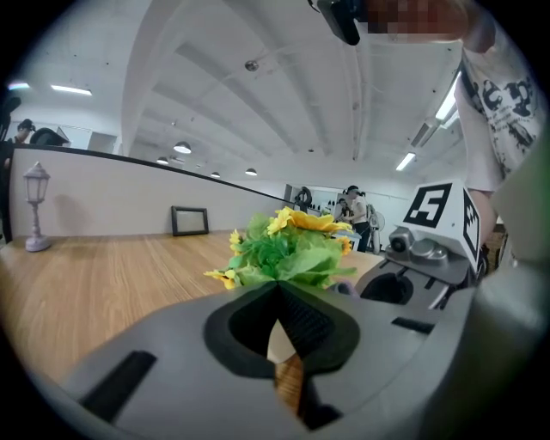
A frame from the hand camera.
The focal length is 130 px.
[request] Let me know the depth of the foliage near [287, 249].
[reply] Roughly 131 mm.
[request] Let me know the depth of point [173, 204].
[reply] Roughly 417 mm.
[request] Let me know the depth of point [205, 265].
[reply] Roughly 272 mm.
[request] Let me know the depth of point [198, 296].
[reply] Roughly 171 mm.
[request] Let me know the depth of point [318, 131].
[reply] Roughly 3654 mm.
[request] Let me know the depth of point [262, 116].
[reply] Roughly 3325 mm.
